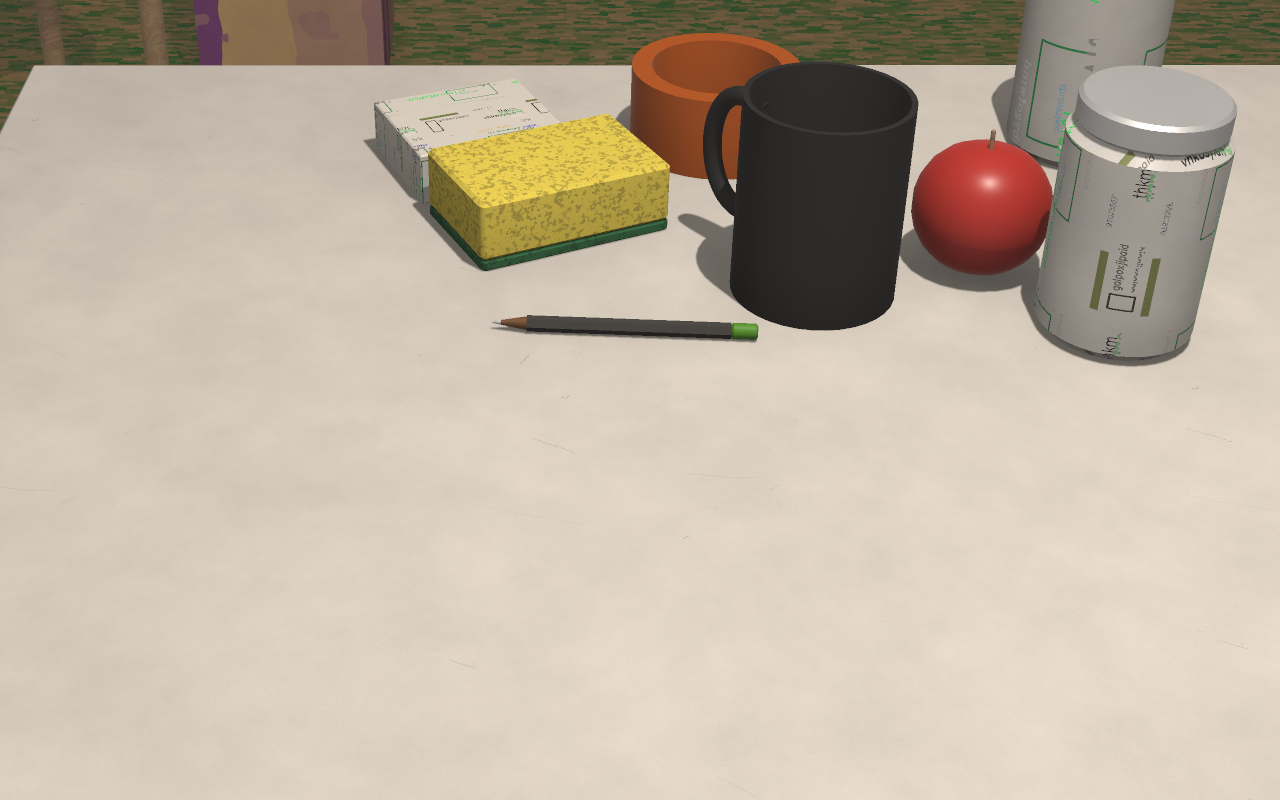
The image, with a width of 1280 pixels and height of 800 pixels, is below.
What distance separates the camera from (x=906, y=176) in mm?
884

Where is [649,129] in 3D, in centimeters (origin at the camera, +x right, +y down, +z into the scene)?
(0.5, -15.5, 104.1)

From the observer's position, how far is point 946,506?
0.787 m

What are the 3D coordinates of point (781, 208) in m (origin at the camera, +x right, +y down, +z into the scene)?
(0.068, -0.092, 0.874)

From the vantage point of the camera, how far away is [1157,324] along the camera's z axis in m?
0.873

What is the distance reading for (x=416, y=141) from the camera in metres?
1.001

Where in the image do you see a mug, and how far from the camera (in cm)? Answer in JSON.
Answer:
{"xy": [815, 191], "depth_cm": 86.3}

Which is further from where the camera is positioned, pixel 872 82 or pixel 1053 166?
pixel 1053 166

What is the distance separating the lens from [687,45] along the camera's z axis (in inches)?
42.59

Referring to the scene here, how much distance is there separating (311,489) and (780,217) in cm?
26.2

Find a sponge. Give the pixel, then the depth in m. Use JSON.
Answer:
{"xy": [547, 191], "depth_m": 0.937}

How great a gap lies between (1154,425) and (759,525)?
0.206 m

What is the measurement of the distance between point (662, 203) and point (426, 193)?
5.20 inches

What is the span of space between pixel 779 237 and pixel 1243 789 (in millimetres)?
351

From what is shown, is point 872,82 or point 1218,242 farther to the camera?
point 1218,242

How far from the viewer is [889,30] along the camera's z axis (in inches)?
114.51

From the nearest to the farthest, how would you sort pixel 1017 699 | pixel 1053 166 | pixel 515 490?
pixel 1017 699
pixel 515 490
pixel 1053 166

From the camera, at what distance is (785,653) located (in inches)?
27.76

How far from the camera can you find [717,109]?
3.060 ft
